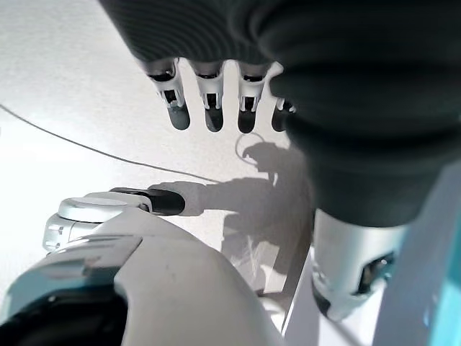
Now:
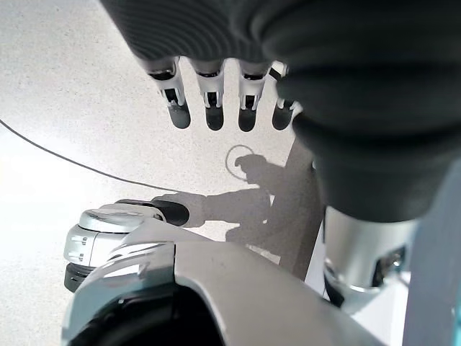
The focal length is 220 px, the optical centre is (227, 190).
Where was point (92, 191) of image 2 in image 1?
[86, 180]
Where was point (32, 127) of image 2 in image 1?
[23, 115]
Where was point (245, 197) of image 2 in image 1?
[245, 186]
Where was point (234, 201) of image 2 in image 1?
[232, 190]
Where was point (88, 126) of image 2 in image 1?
[79, 113]
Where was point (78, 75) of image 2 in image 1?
[68, 59]
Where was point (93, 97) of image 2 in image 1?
[83, 83]
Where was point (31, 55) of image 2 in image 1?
[19, 40]
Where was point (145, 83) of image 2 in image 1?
[137, 67]
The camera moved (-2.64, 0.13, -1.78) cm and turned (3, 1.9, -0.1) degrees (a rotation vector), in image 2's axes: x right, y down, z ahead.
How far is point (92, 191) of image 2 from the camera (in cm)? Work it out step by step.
Match in image 1: (86, 180)
Lens distortion: small
With the camera's turn undone = (86, 180) rotated by (-3, -1.9, 0.1) degrees = (76, 191)
Parallax in x = 76 - 92 = -16 px
Pixels from centre = 76 - 227 = -151 px
Depth = (focal length * move right - pixels from centre * move ahead) / parallax = (220 * (-2.64) - (-151) * (-1.78)) / (-16) = (-580.8 - 268.78) / (-16) = -849.58 / (-16) = 53.1 cm
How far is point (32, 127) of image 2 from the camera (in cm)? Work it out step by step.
Match in image 1: (23, 115)
Lens distortion: too large to triangulate
Depth by eye ≈ 49.4 cm
